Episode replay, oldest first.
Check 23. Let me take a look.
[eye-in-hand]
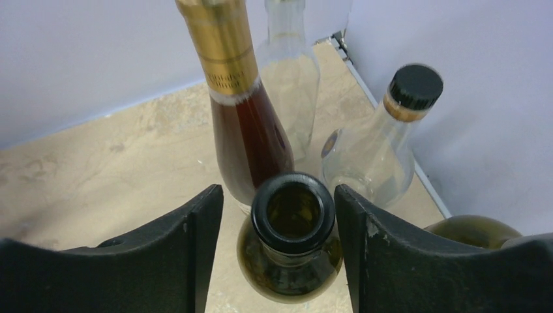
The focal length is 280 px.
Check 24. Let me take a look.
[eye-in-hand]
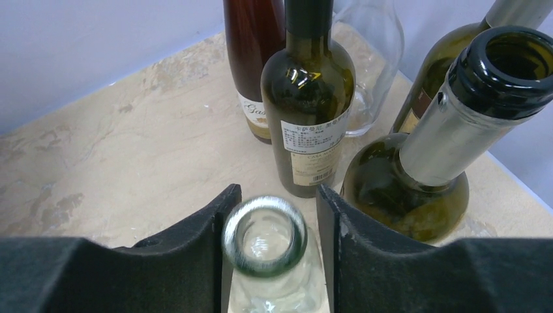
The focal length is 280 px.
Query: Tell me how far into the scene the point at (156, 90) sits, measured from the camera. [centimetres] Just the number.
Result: 47.2
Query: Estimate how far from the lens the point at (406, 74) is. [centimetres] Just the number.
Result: 48.4
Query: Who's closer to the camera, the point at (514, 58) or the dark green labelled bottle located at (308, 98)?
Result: point at (514, 58)
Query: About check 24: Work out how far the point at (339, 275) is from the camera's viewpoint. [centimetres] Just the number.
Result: 9.5
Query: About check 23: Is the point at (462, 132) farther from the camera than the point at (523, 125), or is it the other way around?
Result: point at (462, 132)
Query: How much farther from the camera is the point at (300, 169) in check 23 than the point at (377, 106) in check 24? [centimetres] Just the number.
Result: 5.8
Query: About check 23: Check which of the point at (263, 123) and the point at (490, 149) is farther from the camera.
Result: point at (490, 149)
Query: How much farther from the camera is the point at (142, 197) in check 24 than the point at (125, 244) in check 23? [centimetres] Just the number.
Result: 31.6
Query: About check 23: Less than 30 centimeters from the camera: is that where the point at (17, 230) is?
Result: no
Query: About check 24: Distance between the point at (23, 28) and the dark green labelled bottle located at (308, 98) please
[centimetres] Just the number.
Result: 42.8
